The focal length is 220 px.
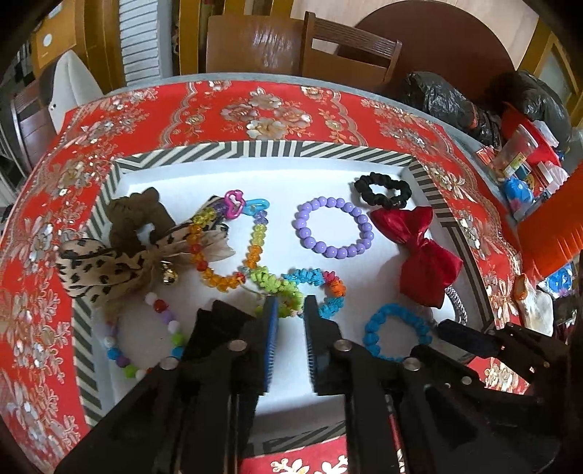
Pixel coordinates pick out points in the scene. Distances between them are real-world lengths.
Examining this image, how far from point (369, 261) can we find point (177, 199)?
17.9 centimetres

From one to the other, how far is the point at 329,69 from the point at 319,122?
56.1 cm

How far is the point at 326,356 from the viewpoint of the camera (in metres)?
0.077

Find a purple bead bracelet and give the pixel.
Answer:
(333, 228)

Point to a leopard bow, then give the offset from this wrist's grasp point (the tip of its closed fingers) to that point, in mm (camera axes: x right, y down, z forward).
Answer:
(109,263), offset (-110, -24, -28)

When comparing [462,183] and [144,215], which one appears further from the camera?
[462,183]

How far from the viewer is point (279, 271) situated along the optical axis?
6.56 inches

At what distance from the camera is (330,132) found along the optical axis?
282 mm

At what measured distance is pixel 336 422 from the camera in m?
0.117

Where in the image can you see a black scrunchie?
(383, 190)

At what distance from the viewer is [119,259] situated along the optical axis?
10.6 centimetres

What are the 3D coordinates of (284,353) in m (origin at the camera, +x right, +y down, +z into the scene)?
(-0.005, 0.073, 0.139)

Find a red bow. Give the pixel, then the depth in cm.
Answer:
[419,252], 17.6 cm

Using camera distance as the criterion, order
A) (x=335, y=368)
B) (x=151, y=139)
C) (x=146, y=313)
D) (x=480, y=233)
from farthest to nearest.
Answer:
(x=480, y=233), (x=151, y=139), (x=146, y=313), (x=335, y=368)

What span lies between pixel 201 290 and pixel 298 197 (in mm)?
118

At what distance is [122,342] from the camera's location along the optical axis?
0.377 feet

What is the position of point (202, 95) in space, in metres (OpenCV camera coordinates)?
(-0.149, -0.248, 0.290)

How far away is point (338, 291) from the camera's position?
6.17 inches

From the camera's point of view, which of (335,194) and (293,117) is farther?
(293,117)

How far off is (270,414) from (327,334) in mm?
83

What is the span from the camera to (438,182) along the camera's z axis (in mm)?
282
